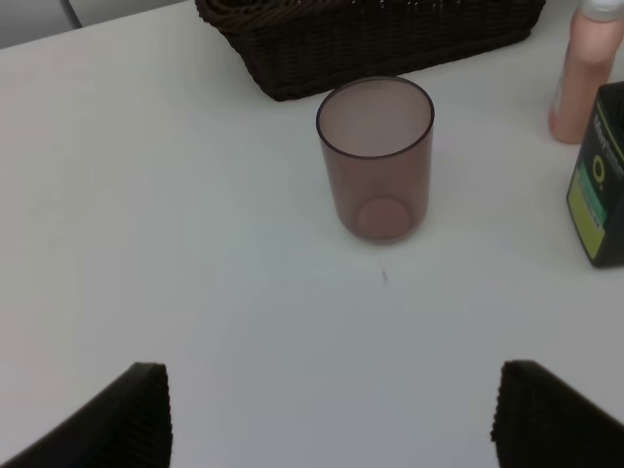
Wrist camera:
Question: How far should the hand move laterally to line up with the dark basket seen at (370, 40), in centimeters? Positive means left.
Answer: -4.0

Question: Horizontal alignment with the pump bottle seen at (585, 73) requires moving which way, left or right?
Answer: right

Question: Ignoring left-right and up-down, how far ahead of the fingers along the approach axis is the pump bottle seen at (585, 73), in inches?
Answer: 11.5

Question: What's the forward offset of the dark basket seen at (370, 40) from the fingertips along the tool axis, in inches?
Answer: 14.8

